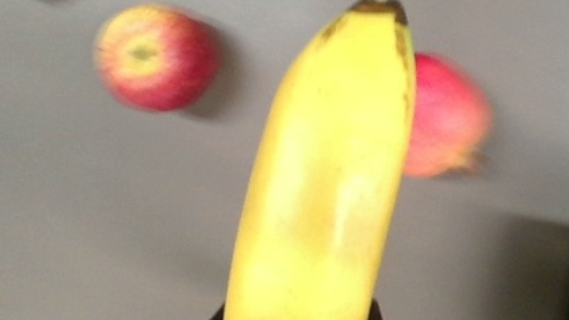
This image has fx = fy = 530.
Q1. If a cover slid in from the right edge of the image, would the apple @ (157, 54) be hidden after or before the banana?
A1. after

Q2. To drag the banana away from the apple, should I pull it leftward in the picture?
A2. no

Q3. To touch the banana, would the camera have to travel farther than the apple is from it?
A3. no

Q4. Dragging both straight at the camera, does the apple reach it after the banana?
A4. yes

